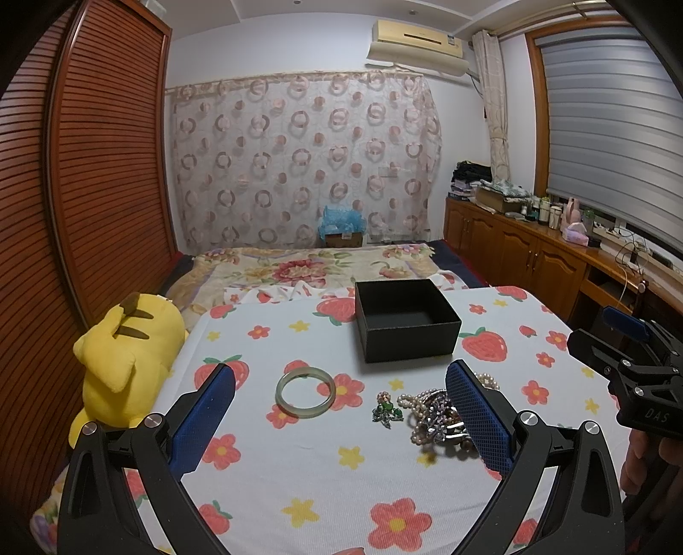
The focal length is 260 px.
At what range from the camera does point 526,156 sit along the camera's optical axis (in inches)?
59.33

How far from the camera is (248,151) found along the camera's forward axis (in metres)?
1.80

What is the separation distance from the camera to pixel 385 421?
25.3cm

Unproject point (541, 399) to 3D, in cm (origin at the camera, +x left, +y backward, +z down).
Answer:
(-26.0, -24.4, 14.1)

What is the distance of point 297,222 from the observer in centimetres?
214.4

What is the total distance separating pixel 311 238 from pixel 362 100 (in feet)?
4.18

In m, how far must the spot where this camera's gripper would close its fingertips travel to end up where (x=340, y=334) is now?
0.26

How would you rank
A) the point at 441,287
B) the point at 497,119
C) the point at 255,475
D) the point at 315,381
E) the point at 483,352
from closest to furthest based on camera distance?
1. the point at 255,475
2. the point at 315,381
3. the point at 483,352
4. the point at 441,287
5. the point at 497,119

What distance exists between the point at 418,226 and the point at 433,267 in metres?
1.01

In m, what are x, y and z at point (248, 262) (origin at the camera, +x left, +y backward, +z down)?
(0.495, -1.341, -0.150)

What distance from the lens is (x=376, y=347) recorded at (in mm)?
320

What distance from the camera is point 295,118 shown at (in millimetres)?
1739

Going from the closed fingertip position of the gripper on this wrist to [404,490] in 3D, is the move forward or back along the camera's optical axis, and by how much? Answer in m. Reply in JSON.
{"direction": "forward", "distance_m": 0.050}

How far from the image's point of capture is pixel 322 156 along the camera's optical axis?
1.93 metres

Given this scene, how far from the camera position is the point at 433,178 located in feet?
6.90

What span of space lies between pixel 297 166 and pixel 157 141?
121.9cm

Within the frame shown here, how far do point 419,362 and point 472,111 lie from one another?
8.444 ft

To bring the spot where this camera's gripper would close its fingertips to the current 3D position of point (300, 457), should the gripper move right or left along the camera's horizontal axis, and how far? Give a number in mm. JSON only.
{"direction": "left", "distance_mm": 39}

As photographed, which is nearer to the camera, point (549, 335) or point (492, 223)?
point (549, 335)

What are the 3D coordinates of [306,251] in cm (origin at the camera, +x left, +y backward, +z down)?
(19.8, -149.4, -22.6)

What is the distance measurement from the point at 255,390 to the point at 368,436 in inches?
5.69

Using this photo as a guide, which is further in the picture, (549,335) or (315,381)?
(549,335)

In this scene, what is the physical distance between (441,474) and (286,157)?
2.16 metres

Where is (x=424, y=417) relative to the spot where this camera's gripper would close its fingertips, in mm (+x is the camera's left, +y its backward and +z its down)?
(-85, -107, 95)

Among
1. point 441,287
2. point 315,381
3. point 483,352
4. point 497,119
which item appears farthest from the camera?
point 497,119

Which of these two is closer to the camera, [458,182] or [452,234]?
[458,182]

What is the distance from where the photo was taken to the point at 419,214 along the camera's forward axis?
216.9 cm
